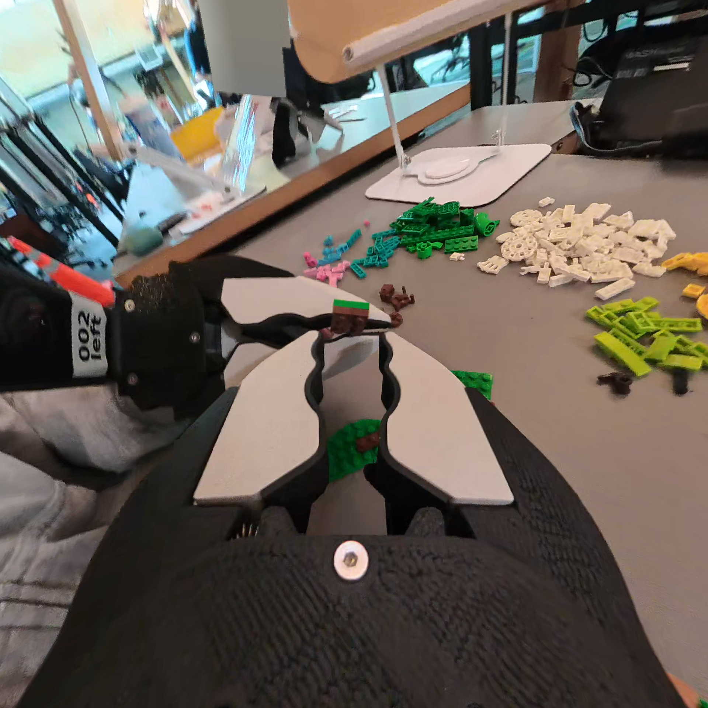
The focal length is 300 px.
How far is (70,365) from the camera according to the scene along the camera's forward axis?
131 mm

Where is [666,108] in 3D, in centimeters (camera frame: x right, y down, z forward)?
(36.7, -28.9, 35.0)

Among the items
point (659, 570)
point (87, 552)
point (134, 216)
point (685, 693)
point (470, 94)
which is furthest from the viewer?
point (134, 216)

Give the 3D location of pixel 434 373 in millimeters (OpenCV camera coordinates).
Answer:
(27, 7, 101)

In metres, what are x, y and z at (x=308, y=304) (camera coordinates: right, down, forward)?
(-0.024, -0.026, 0.155)

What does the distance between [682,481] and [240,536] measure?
0.19 meters

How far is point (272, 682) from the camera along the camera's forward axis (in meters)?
0.04

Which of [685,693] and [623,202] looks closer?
[685,693]

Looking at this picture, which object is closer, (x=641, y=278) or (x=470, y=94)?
(x=641, y=278)

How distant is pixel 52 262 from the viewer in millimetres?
2327

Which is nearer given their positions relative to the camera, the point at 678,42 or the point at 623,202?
the point at 623,202

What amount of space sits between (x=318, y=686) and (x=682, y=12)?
2213mm

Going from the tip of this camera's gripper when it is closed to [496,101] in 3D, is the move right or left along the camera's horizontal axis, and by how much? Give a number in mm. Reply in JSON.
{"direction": "right", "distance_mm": 890}

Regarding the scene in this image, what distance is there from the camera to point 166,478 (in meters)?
0.07

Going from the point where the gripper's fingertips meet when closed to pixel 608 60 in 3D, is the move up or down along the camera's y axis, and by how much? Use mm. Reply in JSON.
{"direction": "up", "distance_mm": 1419}

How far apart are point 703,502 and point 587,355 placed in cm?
8.9

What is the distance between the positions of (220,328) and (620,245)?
30.7 cm

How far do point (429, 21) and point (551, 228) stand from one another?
25.2cm

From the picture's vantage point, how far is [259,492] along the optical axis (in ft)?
0.21

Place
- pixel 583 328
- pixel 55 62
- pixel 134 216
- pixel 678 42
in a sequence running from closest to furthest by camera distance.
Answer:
pixel 583 328 → pixel 678 42 → pixel 134 216 → pixel 55 62

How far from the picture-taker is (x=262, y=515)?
6.0 centimetres

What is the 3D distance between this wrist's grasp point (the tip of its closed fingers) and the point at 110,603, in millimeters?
115

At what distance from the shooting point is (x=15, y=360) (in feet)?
0.33

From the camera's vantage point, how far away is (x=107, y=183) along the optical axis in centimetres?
304.8

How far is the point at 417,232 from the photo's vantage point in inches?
13.24

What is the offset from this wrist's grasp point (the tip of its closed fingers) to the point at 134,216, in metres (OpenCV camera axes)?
(-0.561, -0.344, 0.615)

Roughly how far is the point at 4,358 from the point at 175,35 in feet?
21.48
